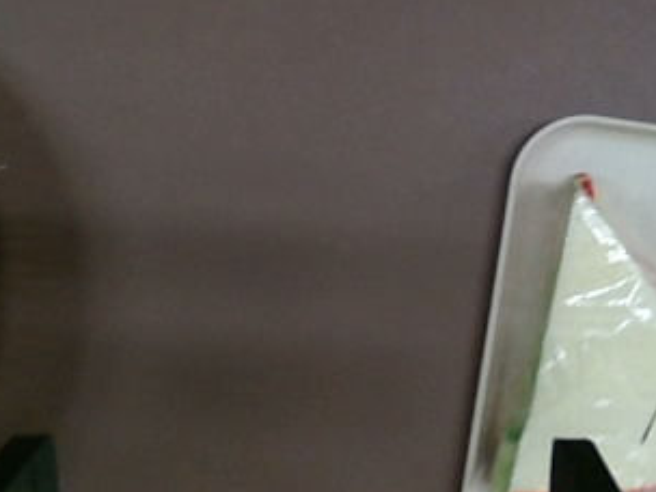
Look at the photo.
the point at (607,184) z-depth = 38.5 centimeters.
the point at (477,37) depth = 38.9 centimeters.
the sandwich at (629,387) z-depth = 39.4 centimeters.
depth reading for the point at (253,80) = 40.7 centimeters.
